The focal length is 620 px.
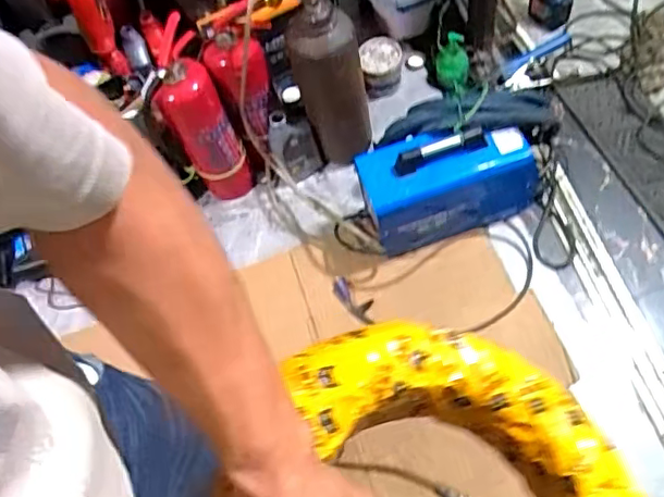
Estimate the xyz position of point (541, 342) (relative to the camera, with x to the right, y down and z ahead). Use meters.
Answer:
(0.466, 0.208, 1.355)

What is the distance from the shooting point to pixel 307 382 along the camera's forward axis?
51.2 cm

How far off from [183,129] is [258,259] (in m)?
0.361

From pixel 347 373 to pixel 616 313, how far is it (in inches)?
41.28

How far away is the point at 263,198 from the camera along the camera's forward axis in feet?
5.214

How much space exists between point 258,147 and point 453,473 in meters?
0.860

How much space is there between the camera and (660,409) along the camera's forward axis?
1241 millimetres

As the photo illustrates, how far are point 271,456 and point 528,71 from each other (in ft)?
4.756

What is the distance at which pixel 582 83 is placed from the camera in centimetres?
163.5

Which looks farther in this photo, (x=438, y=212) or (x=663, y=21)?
(x=663, y=21)

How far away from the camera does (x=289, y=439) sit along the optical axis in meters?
0.387

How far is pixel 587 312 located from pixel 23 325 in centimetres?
120.6

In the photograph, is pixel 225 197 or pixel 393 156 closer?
pixel 393 156

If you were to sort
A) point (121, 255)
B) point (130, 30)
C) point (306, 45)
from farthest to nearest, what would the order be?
point (130, 30) → point (306, 45) → point (121, 255)

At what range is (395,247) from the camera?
1.444m

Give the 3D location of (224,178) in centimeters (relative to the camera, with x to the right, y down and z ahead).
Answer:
(-26.2, -17.2, 153.9)

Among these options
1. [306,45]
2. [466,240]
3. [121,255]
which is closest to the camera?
[121,255]

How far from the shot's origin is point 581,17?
69.30 inches

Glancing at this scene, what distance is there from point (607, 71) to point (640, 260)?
1.976ft

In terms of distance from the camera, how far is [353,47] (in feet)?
4.160

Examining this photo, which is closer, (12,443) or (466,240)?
(12,443)

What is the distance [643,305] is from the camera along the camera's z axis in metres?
1.354

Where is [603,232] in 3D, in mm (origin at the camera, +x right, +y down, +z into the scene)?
(639, -38, 1421)
